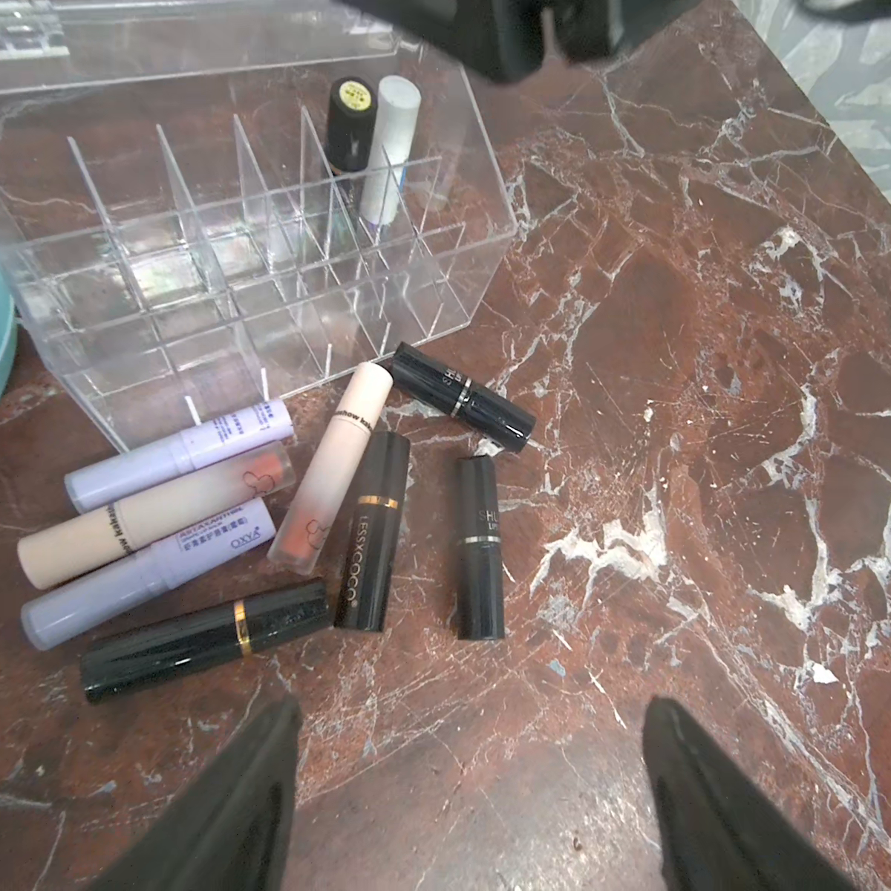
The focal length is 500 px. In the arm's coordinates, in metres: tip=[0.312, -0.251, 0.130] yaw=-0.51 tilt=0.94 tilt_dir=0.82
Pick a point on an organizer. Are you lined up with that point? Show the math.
Organizer: pixel (206, 283)
Where the gripper would land, going straight down: (375, 706)
Gap right in the image ≈ -0.094 m
Gap up in the image ≈ 0.171 m
Image right, in the arm's axes = (cos(yaw), sin(yaw)) = (cos(-0.51), sin(-0.51)) = (0.873, -0.488)
Image up, in the arm's axes = (-sin(yaw), cos(yaw)) = (0.488, 0.873)
Move = gap right × image right + gap up × image up = -0.094 × (0.873, -0.488) + 0.171 × (0.488, 0.873) = (0.001, 0.195) m
Goal = tip + move = (0.312, -0.251) + (0.001, 0.195) = (0.313, -0.056) m
Distance to move = √(0.001² + 0.195²) = 0.195 m
Lined up (within 0.02 m)? 0.195 ≥ 0.02, so no
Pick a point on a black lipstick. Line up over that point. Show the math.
Black lipstick: pixel (424, 379)
Where the gripper would land, going straight down: (375, 706)
Gap right in the image ≈ 0.010 m
Gap up in the image ≈ 0.133 m
Image right, in the arm's axes = (cos(yaw), sin(yaw)) = (cos(-0.51), sin(-0.51)) = (0.873, -0.488)
Image up, in the arm's axes = (-sin(yaw), cos(yaw)) = (0.488, 0.873)
Move = gap right × image right + gap up × image up = 0.010 × (0.873, -0.488) + 0.133 × (0.488, 0.873) = (0.074, 0.111) m
Goal = tip + move = (0.312, -0.251) + (0.074, 0.111) = (0.386, -0.140) m
Distance to move = √(0.074² + 0.111²) = 0.133 m
Already lined up (within 0.02 m)? 0.133 ≥ 0.02, so no
